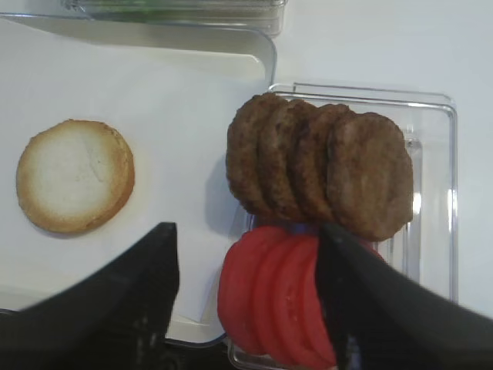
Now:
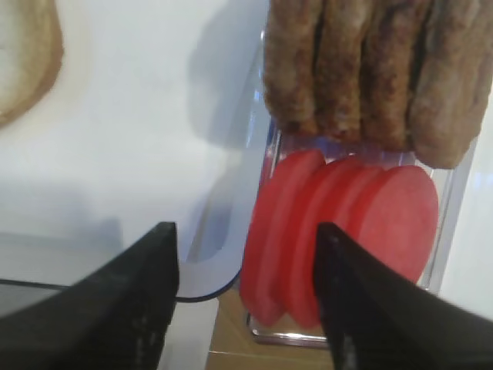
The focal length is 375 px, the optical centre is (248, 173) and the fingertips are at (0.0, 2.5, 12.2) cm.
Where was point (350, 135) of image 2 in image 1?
[291, 211]
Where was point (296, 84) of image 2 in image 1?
[242, 177]
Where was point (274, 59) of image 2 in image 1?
[230, 165]
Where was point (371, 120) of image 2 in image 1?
[301, 201]
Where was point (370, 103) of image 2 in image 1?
[296, 189]
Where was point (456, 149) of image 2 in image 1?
[374, 222]
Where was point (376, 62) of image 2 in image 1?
[293, 165]
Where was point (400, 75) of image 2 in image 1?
[308, 171]
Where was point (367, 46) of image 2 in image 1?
[288, 158]
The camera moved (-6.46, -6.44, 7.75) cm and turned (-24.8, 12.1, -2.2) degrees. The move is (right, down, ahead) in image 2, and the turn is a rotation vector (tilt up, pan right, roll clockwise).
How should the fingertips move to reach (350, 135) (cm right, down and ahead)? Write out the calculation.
Same point in image 1: (291, 211)
Lens distortion: small
Without the rotation = (291, 211) rotated by (24.8, -12.1, 2.2) degrees = (212, 43)
Parallax in x = 212 − 350 = -138 px
Pixels from centre = 212 − 248 = -36 px
Depth = (focal length × move right − pixels from centre × move ahead) ÷ parallax = (375 × (-6.46) − (-36) × 7.75) ÷ (-138) = (-2422.5 − (-279)) ÷ (-138) = -2143.5 ÷ (-138) = 15.5 cm
Right of the camera = (x − centre x) × depth ÷ focal length = (350 − 248) × 15.5 ÷ 375 = 4.2 cm
Down from the camera = (y − centre y) × depth ÷ focal length = (135 − 173) × 15.5 ÷ 375 = -1.6 cm
From the fingertips = (right, down, depth) − fingertips = (4.2, -1.6, 15.5) − (0.0, 2.5, 12.2) = (4.2, -4.1, 3.3) cm
Is that point where the fingertips would close? no
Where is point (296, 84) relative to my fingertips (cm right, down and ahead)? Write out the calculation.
Same point in image 1: (242, 177)
Lens distortion: small
Without the rotation = (242, 177) rotated by (24.8, -12.1, 2.2) degrees = (159, 0)
Parallax in x = 159 − 296 = -137 px
Pixels from centre = 159 − 248 = -89 px
Depth = (focal length × move right − pixels from centre × move ahead) ÷ parallax = (375 × (-6.46) − (-89) × 7.75) ÷ (-137) = (-2422.5 − (-689.75)) ÷ (-137) = -1732.75 ÷ (-137) = 12.6 cm
Right of the camera = (x − centre x) × depth ÷ focal length = (296 − 248) × 12.6 ÷ 375 = 1.6 cm
Down from the camera = (y − centre y) × depth ÷ focal length = (84 − 173) × 12.6 ÷ 375 = -3.0 cm
From the fingertips = (right, down, depth) − fingertips = (1.6, -3.0, 12.6) − (0.0, 2.5, 12.2) = (1.6, -5.5, 0.4) cm
Is that point where the fingertips would close? no
